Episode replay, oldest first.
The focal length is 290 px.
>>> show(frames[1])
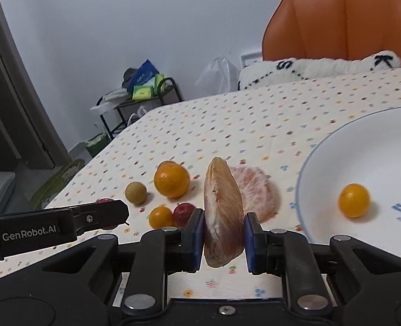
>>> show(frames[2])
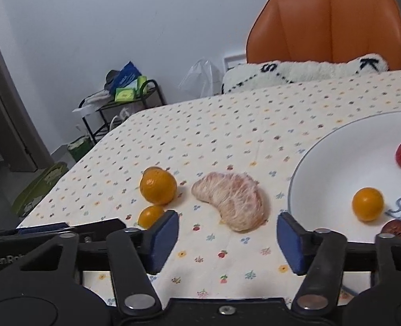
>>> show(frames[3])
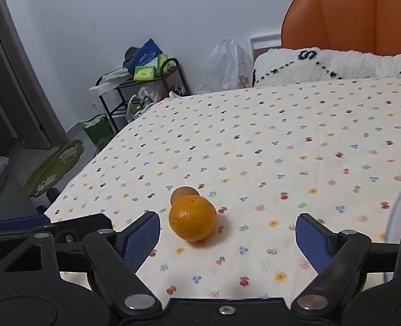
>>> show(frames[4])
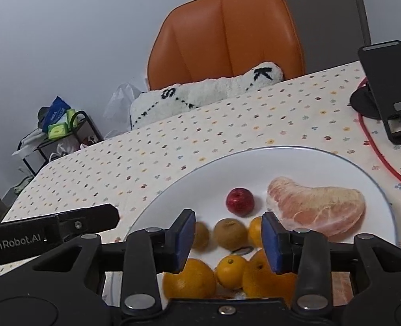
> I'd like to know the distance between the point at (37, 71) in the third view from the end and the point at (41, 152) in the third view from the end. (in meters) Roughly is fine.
I get 0.8 m.
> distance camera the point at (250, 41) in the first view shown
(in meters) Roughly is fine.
I'd estimate 1.6 m.
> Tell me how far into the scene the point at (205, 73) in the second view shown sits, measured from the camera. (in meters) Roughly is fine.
The point at (205, 73) in the second view shown sits about 1.6 m away.
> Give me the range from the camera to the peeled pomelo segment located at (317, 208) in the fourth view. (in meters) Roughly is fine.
I'd say 0.2 m.
